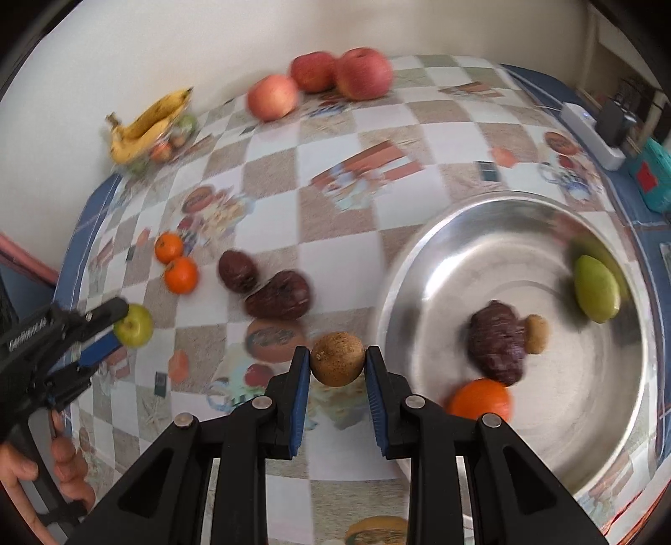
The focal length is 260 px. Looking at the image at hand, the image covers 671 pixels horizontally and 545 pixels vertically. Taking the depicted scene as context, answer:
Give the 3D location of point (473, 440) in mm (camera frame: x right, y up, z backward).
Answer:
(45, -49, -64)

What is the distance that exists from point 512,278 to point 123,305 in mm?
283

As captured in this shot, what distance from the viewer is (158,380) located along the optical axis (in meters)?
0.198

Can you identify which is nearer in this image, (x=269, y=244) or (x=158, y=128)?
(x=269, y=244)

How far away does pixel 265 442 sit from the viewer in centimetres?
6.6

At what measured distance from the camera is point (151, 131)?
29.4 cm

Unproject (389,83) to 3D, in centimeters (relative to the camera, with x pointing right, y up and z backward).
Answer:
(6.9, 25.7, -24.2)

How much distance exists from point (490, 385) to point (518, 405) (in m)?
0.045

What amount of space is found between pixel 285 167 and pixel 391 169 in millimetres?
109

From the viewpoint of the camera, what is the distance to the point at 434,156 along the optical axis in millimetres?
208

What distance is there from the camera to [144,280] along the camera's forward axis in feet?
0.825

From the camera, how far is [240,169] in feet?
0.867

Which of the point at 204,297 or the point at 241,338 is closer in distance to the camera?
the point at 241,338

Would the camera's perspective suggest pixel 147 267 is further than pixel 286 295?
Yes

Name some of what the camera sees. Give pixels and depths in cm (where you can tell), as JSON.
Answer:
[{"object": "white power strip", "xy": [591, 134]}, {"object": "steel bowl", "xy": [419, 260], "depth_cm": 15.6}, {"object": "green pear-shaped fruit", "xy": [596, 289]}, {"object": "orange", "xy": [480, 398], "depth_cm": 11.6}, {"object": "dark purple fruit", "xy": [498, 342], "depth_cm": 12.4}, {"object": "small round brown fruit", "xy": [336, 364], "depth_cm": 11.0}]

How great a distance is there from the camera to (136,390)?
201mm

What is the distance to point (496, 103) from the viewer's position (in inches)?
8.79

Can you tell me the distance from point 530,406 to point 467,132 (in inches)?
10.21
